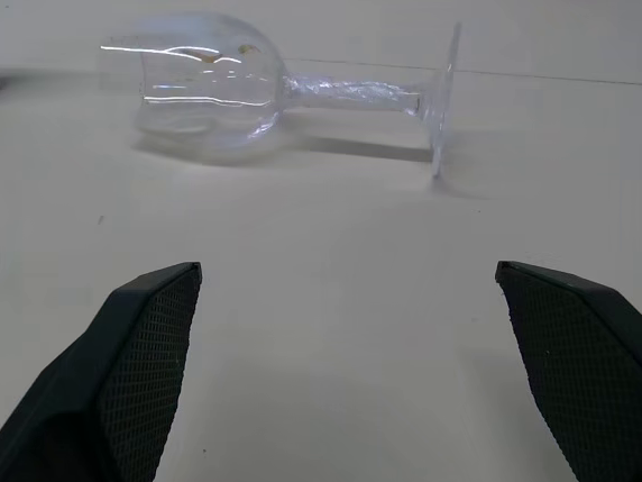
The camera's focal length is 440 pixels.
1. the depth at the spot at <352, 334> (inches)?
About 6.1 in
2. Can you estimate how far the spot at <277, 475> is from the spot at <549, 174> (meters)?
About 0.193 m
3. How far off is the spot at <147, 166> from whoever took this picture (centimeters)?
About 24.3 cm
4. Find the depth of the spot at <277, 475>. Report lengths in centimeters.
About 11.5 cm
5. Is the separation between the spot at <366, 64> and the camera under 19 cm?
No
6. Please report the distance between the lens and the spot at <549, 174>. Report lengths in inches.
About 8.9 in
